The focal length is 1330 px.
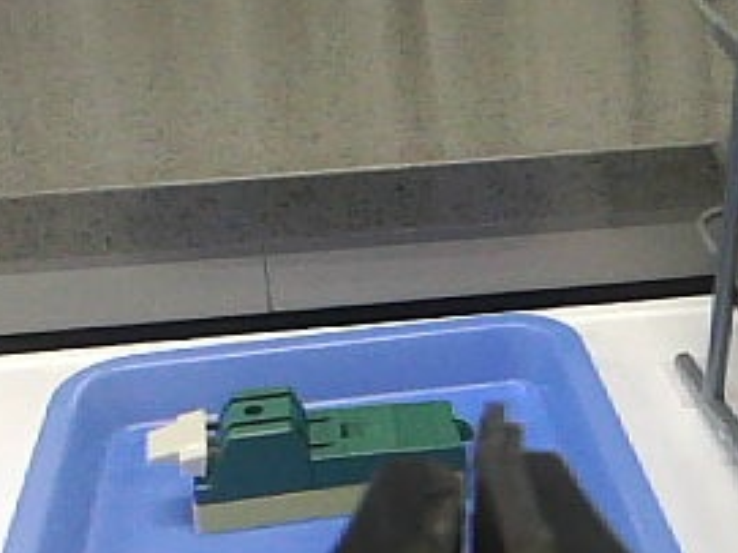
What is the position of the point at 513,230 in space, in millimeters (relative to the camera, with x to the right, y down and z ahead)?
(82, -26, 749)

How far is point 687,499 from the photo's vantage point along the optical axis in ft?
1.927

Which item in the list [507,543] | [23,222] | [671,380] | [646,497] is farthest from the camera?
[23,222]

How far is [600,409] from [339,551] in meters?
0.516

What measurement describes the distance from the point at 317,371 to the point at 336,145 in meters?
0.152

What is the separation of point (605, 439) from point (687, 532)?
0.170 feet

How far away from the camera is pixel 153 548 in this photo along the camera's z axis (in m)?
0.587

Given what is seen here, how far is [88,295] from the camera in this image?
76.5cm

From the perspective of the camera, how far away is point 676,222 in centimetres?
74.8

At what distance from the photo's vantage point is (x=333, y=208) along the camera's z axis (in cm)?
74.1

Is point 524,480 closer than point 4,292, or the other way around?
point 524,480

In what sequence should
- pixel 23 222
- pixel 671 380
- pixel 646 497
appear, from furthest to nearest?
pixel 23 222 > pixel 671 380 > pixel 646 497

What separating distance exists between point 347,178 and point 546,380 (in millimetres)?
161

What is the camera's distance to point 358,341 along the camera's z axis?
2.237 ft

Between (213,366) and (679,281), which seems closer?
(213,366)

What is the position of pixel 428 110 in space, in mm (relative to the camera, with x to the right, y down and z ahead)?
(37, -103, 822)

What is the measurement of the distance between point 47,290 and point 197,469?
0.224 metres

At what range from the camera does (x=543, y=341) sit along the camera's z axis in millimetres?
673

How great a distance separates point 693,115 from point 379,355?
0.801ft

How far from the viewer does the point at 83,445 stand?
0.640 m

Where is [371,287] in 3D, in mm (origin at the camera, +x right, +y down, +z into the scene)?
(2, 6, 767)

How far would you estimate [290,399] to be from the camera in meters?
0.600

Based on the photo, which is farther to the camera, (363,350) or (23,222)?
(23,222)
